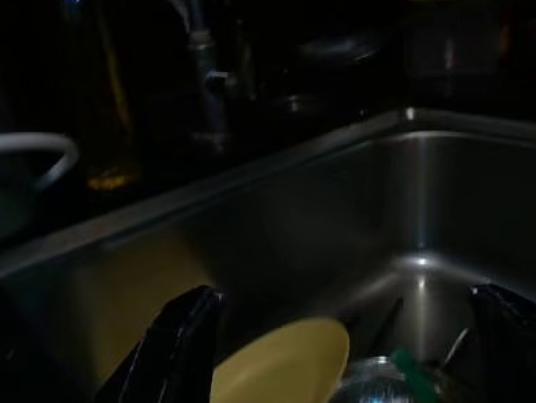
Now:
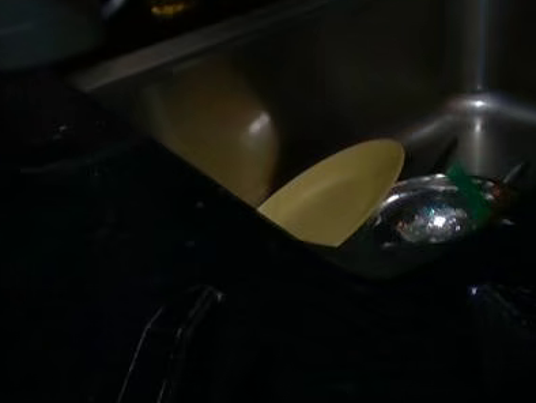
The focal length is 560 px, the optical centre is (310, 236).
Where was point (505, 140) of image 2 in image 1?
[449, 301]
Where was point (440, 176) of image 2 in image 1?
[385, 360]
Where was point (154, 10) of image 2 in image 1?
[92, 183]
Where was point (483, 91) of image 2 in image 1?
[426, 249]
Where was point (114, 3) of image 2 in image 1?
[49, 179]
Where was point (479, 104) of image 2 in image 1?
[422, 262]
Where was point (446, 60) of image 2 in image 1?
[389, 221]
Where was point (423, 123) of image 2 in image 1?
[368, 281]
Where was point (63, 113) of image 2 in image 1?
out of view
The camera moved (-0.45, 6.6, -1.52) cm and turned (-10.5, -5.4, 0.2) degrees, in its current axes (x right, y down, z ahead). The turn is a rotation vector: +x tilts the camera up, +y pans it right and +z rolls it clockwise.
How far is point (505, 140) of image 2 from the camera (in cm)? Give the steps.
Match in image 1: (449, 301)
Lens distortion: small
With the camera's turn undone = (449, 301) rotated by (10.5, 5.4, -0.2) degrees = (506, 198)
Shift in y = 198 - 140 = 58 px
Pixels from centre = 198 - 236 = -38 px
Depth = (focal length * move down - pixels from centre * move ahead) / shift = (560 * 6.6 - (-38) * (-1.52)) / 58 = (3696 - 57.76) / 58 = 3638.24 / 58 = 62.7 cm
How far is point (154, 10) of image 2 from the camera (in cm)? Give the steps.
Match in image 1: (92, 183)
Lens distortion: small
With the camera's turn undone = (92, 183) rotated by (10.5, 5.4, -0.2) degrees = (144, 80)
Shift in y = 80 - 10 = 70 px
Pixels from centre = 80 - 236 = -156 px
Depth = (focal length * move down - pixels from centre * move ahead) / shift = (560 * 6.6 - (-156) * (-1.52)) / 70 = (3696 - 237.12) / 70 = 3458.88 / 70 = 49.4 cm
